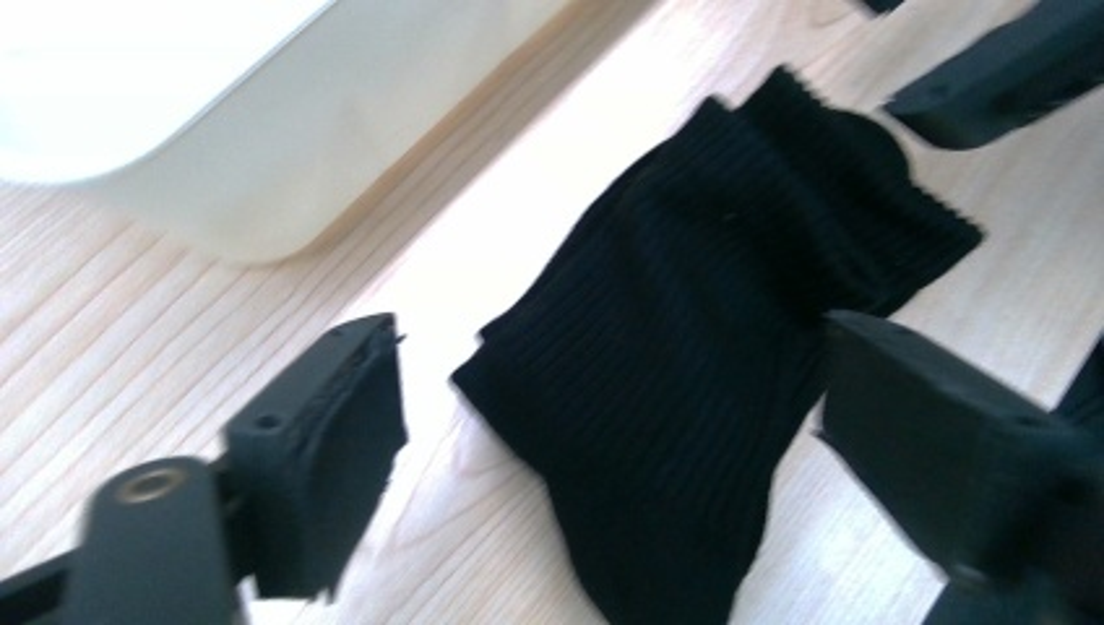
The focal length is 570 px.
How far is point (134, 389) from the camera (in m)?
0.17
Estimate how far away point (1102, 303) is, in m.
0.18
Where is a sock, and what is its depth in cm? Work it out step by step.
Pixel: (641, 378)
Endpoints: (565, 531), (845, 113)
Apparent size = √((845 - 565)² + (531 - 113)²) = 503 px
Physical size ≈ 14.6 cm
Depth = focal length · physical size / apparent size = 570 · 14.6 / 503 = 16.5 cm
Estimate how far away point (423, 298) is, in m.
0.18
